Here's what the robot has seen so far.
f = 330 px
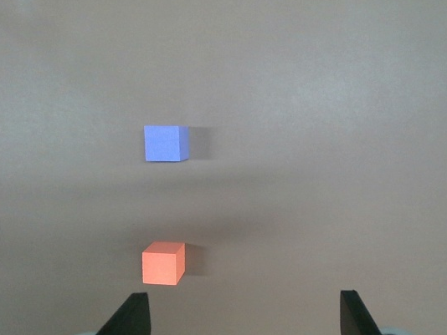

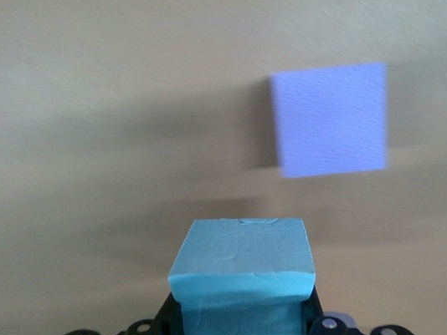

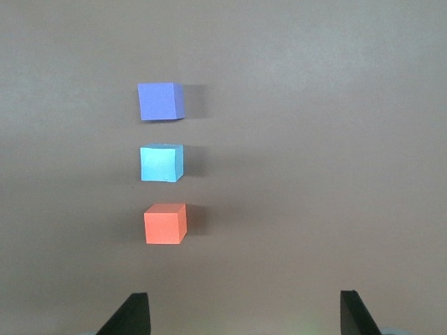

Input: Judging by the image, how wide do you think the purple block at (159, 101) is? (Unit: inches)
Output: 2.9 inches
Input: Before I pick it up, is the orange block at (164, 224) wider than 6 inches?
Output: no
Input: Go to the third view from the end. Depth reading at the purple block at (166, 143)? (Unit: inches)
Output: 21.5 inches
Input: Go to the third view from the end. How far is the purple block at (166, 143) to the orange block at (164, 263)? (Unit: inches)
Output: 8.6 inches
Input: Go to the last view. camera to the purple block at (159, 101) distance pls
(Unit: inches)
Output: 21.2 inches
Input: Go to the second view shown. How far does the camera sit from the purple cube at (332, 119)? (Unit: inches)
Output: 6.7 inches
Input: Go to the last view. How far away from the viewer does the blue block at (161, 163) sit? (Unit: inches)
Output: 22.0 inches
